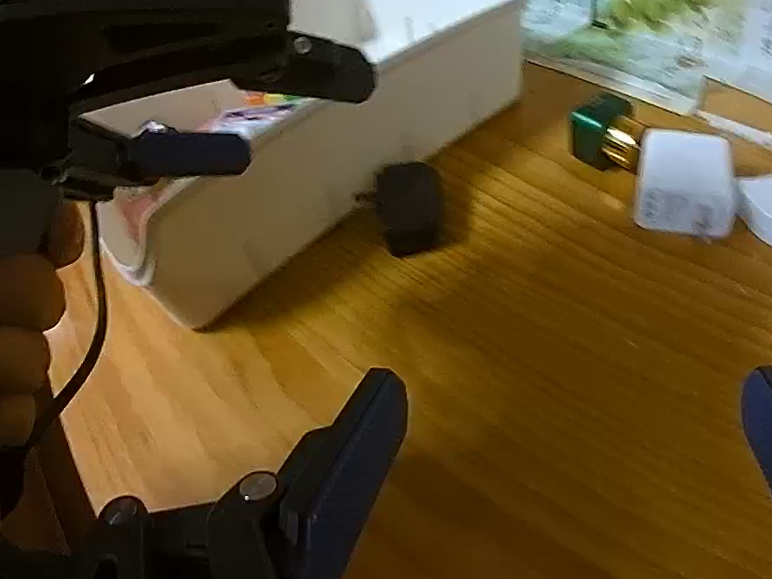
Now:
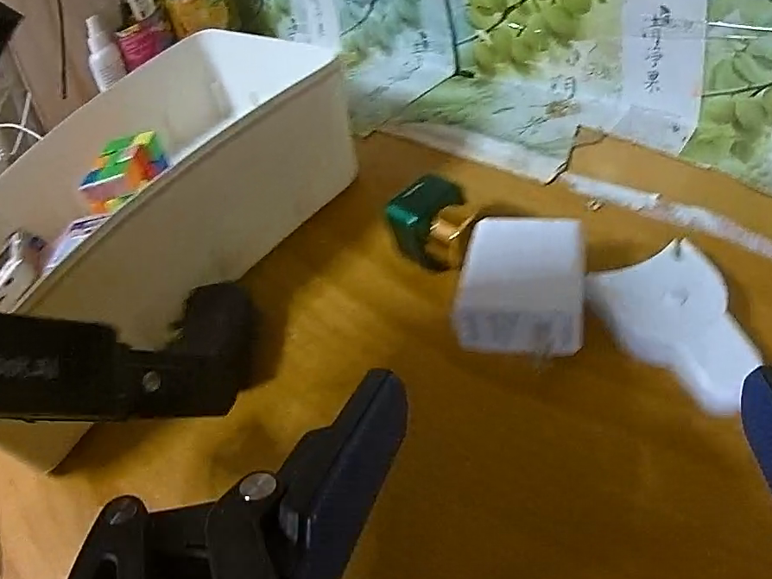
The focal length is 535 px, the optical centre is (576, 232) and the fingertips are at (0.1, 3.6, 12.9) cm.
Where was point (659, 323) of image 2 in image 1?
out of view
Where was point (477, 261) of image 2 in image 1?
[653, 158]
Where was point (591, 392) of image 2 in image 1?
[735, 264]
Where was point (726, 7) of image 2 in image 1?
out of view
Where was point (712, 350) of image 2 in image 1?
out of view
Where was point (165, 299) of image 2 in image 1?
[354, 174]
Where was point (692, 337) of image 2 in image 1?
out of view
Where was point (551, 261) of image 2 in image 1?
[709, 165]
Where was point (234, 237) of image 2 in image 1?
[420, 129]
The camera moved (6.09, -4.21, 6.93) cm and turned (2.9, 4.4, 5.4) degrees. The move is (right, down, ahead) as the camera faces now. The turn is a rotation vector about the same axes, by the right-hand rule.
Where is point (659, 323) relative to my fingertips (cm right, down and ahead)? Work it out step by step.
In image 1: out of view, so can't triangulate
Estimated depth ≈ 22.0 cm
Right of the camera = (x - centre x) × depth / focal length = (659 - 576) × 22.0 / 535 = 3.4 cm
Down from the camera = (y - centre y) × depth / focal length = (323 - 232) × 22.0 / 535 = 3.7 cm
Offset = (right, down, depth) - fingertips = (3.4, 3.7, 22.0) - (0.1, 3.6, 12.9) = (3.3, 0.1, 9.1) cm
Between the fingers? no
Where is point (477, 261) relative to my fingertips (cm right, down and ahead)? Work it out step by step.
In image 1: (653, 158)
Lens distortion: small
Corrected for the turn = (653, 158) rotated by (-2.9, -4.4, -5.4) degrees = (605, 181)
Parallax in x = 605 - 477 = 128 px
Pixels from centre = 605 - 576 = 29 px
Depth = (focal length × move right - pixels from centre × move ahead) / parallax = (535 × 6.09 - 29 × 6.93) / 128 = (3258.15 - 200.97) / 128 = 3057.18 / 128 = 23.9 cm
Right of the camera = (x - centre x) × depth / focal length = (477 - 576) × 23.9 / 535 = -4.4 cm
Down from the camera = (y - centre y) × depth / focal length = (261 - 232) × 23.9 / 535 = 1.3 cm
Offset = (right, down, depth) - fingertips = (-4.4, 1.3, 23.9) - (0.1, 3.6, 12.9) = (-4.5, -2.3, 11.0) cm
Between the fingers? no
